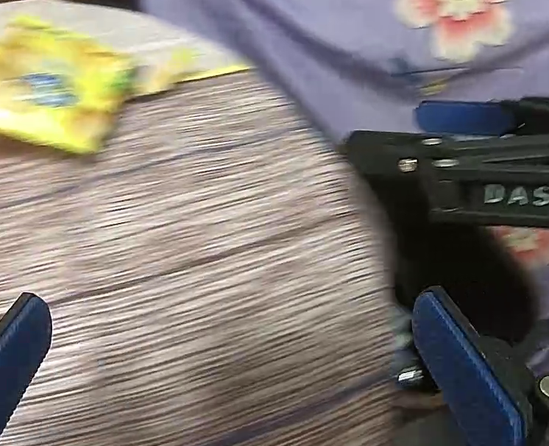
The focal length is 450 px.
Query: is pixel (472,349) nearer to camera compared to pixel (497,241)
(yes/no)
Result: Yes.
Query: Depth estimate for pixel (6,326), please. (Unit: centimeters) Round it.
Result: 9cm.
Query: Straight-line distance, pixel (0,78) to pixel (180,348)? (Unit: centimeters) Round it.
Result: 19cm.
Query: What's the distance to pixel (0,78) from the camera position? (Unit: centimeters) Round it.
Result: 23cm.
